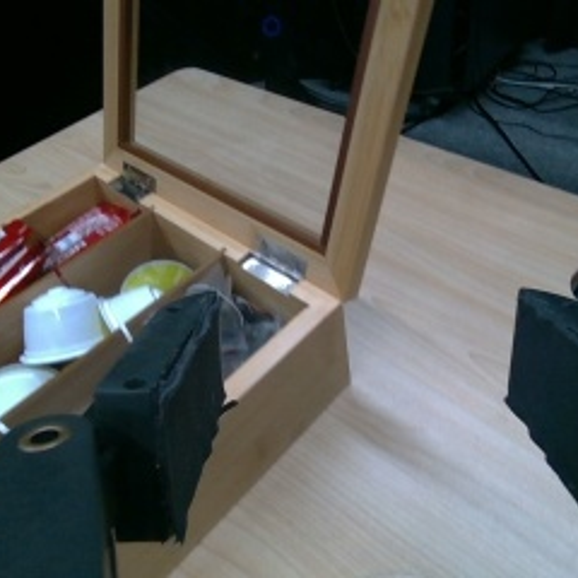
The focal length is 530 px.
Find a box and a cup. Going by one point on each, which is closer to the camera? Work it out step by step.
Box: pixel (213, 220), depth: about 31.3 cm
Cup: pixel (63, 328), depth: about 27.7 cm
Comparison: 27.7 < 31.3
Closer: cup
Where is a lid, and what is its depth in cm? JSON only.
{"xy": [181, 126], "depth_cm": 39.2}
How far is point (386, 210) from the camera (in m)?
0.43
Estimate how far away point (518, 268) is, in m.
0.37
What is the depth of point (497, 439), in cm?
28.5
